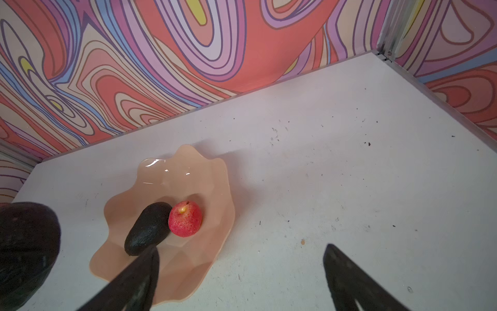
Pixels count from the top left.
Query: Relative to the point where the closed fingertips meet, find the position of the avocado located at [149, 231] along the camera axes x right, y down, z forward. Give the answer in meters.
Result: [-0.156, 0.075, 0.208]
